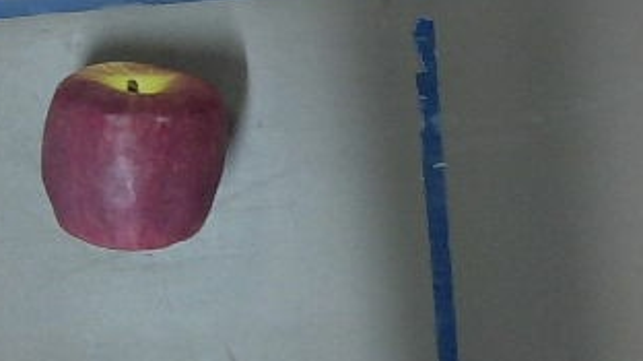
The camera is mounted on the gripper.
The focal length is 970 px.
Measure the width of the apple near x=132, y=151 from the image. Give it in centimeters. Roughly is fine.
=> 7
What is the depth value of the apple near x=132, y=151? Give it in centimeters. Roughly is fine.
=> 39
